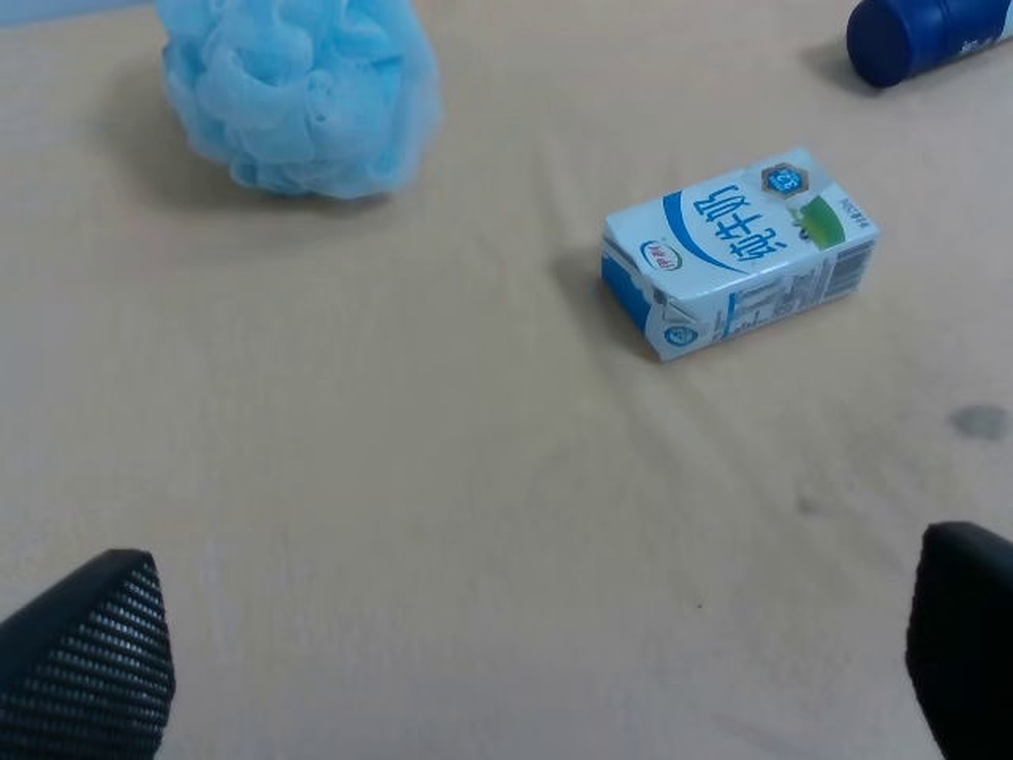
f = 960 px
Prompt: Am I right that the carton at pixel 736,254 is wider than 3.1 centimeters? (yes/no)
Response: yes

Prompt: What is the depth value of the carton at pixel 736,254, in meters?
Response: 0.430

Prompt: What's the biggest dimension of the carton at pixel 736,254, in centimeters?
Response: 11.4

